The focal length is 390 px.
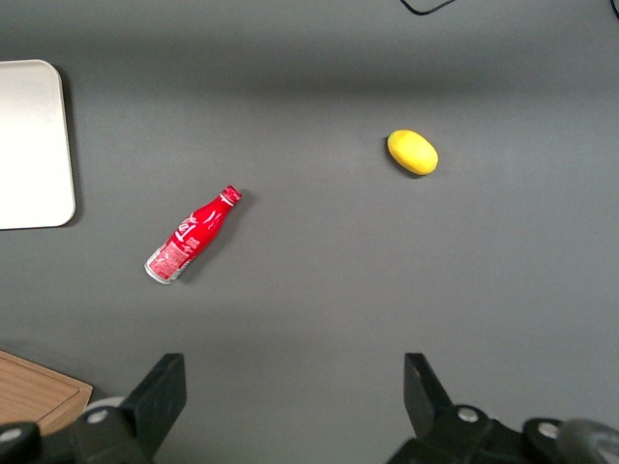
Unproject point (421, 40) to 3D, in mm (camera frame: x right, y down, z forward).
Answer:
(154, -276, 562)

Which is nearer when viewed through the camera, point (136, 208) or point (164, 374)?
point (164, 374)

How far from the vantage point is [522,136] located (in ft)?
1.898

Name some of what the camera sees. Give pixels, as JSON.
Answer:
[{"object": "tray", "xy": [34, 145]}]

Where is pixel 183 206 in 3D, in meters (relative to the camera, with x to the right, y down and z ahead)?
(-0.201, -0.035, 0.584)

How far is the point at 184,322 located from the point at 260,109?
1.151ft

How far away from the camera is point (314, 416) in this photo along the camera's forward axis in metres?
0.634

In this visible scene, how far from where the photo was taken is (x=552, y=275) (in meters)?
0.608

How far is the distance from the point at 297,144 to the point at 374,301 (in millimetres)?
272

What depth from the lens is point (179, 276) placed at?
0.597 meters

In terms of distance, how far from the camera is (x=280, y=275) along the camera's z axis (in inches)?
23.68

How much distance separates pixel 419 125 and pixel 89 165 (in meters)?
0.496

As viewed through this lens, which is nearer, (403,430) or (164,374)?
(164,374)

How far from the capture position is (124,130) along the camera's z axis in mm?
571

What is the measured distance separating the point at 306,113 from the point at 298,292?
274 mm

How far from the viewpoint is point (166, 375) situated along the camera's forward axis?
0.126 metres

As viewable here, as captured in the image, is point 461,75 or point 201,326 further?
point 201,326

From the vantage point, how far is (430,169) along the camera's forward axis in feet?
1.798
